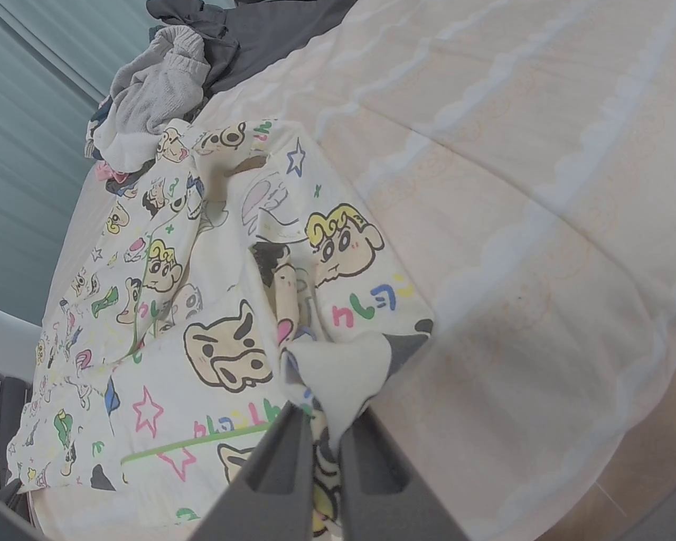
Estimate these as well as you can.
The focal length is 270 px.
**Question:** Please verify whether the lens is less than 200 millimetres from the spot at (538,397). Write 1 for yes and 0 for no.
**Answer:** 1

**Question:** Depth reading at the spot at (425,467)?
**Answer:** About 85 millimetres

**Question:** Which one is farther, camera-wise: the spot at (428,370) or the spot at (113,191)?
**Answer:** The spot at (113,191)

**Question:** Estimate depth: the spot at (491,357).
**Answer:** About 90 millimetres

